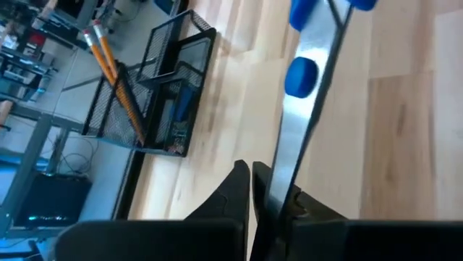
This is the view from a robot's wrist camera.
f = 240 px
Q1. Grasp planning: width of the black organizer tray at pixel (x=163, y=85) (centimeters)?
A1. 11.1 cm

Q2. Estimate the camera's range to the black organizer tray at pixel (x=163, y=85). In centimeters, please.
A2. 33.6 cm

